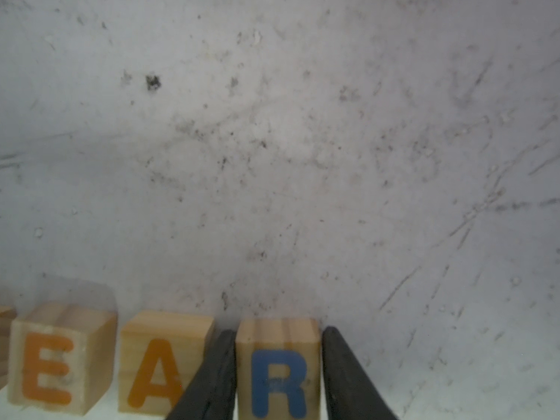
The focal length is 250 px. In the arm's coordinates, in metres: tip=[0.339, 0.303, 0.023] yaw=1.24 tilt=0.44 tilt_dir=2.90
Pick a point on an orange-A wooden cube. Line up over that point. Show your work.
Orange-A wooden cube: at (159, 369)
Where the gripper would land: (278, 342)
Error right in the picture ≈ -0.041 m
Error up in the picture ≈ -0.007 m
Picture right, in the arm's axes = (cos(yaw), sin(yaw)) = (cos(1.24), sin(1.24)) = (0.325, 0.946)
Picture up, in the arm's axes = (-sin(yaw), cos(yaw)) = (-0.946, 0.325)
Move = error right × picture right + error up × picture up = -0.041 × (0.325, 0.946) + (-0.007) × (-0.946, 0.325) = (-0.007, -0.041) m
New position = tip + move = (0.339, 0.303) + (-0.007, -0.041) = (0.332, 0.262) m
Length of the move = √((-0.007)² + (-0.041)²) = 0.042 m
Already lined up (within 0.02 m)? 0.042 ≥ 0.02, so no
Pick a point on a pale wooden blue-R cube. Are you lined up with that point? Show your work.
Pale wooden blue-R cube: at (278, 384)
Where the gripper would land: (278, 342)
Error right in the picture ≈ 0.001 m
Error up in the picture ≈ -0.006 m
Picture right, in the arm's axes = (cos(yaw), sin(yaw)) = (cos(1.24), sin(1.24)) = (0.325, 0.946)
Picture up, in the arm's axes = (-sin(yaw), cos(yaw)) = (-0.946, 0.325)
Move = error right × picture right + error up × picture up = 0.001 × (0.325, 0.946) + (-0.006) × (-0.946, 0.325) = (0.006, -0.001) m
New position = tip + move = (0.339, 0.303) + (0.006, -0.001) = (0.345, 0.302) m
Length of the move = √(0.006² + (-0.001)²) = 0.006 m
Lined up (within 0.02 m)? 0.006 < 0.02, so yes
